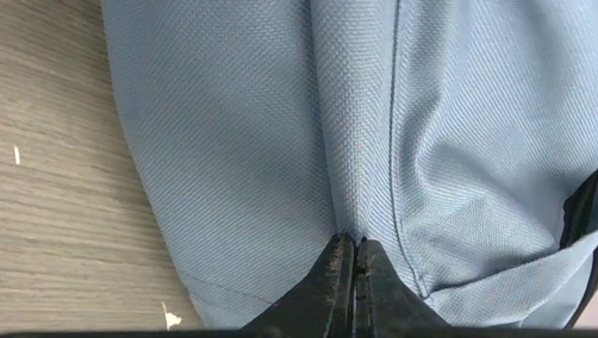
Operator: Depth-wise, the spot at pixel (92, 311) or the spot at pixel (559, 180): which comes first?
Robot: spot at pixel (559, 180)
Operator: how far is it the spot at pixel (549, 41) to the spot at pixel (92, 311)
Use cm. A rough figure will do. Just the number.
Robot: 22
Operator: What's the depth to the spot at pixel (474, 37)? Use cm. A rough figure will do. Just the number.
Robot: 12
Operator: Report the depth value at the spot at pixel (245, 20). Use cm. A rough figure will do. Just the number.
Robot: 11
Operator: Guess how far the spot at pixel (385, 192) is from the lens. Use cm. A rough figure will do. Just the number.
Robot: 12
